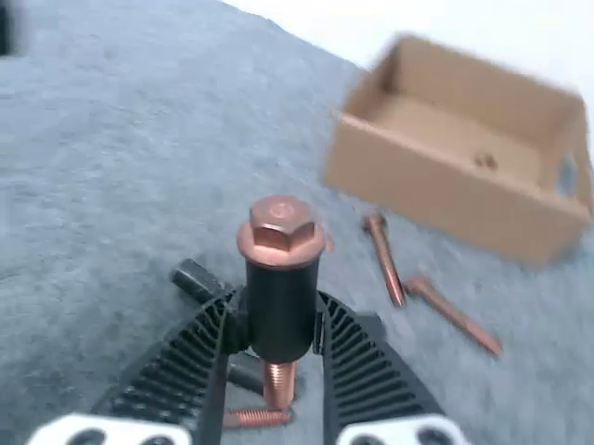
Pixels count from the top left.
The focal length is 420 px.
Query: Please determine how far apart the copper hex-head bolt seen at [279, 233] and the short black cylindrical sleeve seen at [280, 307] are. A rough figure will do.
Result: 0.02 m
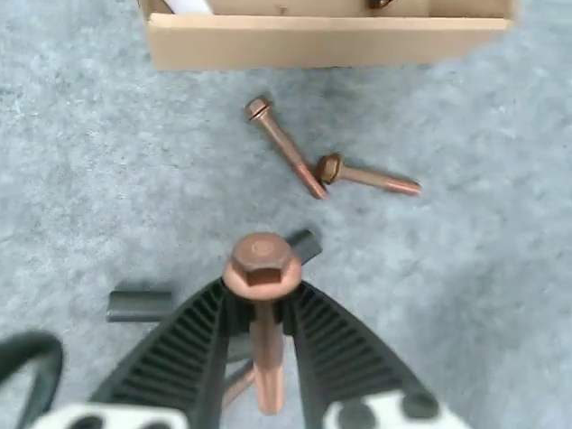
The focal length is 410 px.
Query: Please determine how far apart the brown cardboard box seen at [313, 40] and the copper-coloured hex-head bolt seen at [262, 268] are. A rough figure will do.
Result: 0.14 m
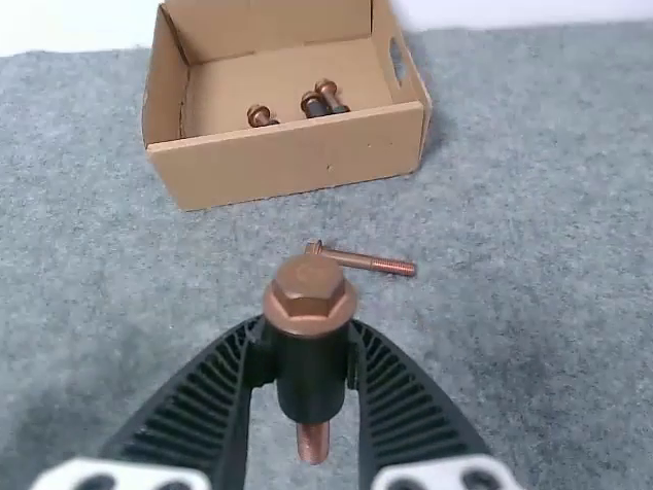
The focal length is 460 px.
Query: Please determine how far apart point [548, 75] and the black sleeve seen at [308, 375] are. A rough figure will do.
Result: 0.40 m
